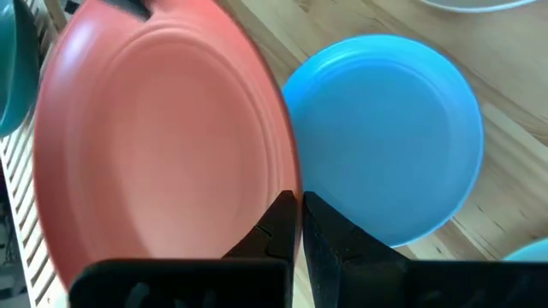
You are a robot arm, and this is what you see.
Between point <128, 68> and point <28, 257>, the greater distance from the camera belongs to point <28, 257>.
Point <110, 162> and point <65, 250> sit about 2.3 inches from each other.
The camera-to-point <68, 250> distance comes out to 6.6 inches.
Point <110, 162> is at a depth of 6.8 inches.
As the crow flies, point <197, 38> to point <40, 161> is 5.1 inches.
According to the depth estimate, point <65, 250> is 6.6 inches from the camera.
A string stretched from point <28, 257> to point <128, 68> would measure 13.5 inches.
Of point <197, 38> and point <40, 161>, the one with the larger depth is point <40, 161>.
